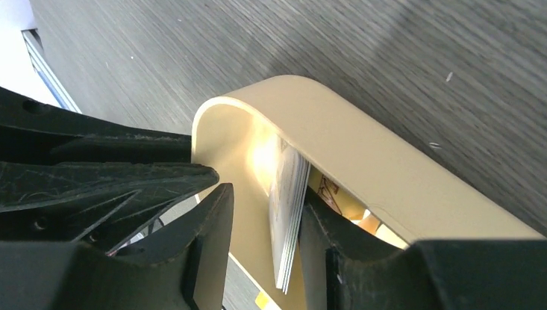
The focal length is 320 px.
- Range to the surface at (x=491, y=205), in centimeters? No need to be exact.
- 10 centimeters
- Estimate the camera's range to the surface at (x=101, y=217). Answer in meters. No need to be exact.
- 0.15 meters
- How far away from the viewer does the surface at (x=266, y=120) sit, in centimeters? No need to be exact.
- 11 centimeters
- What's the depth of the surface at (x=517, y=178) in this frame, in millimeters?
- 101 millimeters
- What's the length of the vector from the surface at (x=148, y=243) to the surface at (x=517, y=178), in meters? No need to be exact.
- 0.11 meters
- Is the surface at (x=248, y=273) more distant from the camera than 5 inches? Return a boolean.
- True
